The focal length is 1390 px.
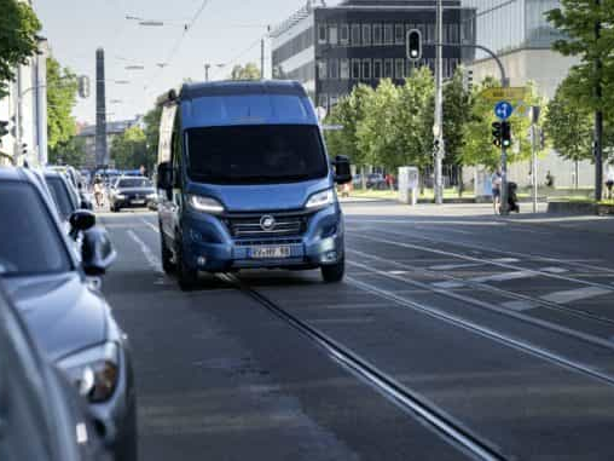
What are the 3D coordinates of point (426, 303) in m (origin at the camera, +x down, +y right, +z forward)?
(0.75, 1.23, 14.33)

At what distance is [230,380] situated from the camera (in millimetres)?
9013

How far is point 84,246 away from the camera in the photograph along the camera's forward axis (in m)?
6.89

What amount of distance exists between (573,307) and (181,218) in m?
5.25

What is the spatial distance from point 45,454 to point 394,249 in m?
23.6

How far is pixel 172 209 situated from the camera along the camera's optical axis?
1791cm

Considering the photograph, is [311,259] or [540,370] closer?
[540,370]

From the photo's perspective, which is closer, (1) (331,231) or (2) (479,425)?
(2) (479,425)

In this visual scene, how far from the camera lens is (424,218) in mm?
43433

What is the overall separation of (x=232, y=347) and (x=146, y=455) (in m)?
4.36

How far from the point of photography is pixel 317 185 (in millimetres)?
16781

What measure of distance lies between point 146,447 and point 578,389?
289cm

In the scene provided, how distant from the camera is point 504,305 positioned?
45.6 ft

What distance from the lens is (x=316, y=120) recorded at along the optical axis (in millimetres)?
17734

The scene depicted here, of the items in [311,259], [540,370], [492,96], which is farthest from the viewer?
[492,96]

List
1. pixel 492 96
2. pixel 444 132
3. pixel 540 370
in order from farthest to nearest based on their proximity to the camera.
pixel 444 132 > pixel 492 96 > pixel 540 370

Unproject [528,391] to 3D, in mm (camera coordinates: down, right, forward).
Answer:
(956, 1319, 8276)

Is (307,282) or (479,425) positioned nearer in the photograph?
(479,425)

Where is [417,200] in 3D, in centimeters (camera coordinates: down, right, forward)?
(-152, 555, 6988)

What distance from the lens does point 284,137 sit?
17.4 m

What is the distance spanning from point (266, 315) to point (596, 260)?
881cm

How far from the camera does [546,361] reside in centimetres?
966

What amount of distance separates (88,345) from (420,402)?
3.75 meters
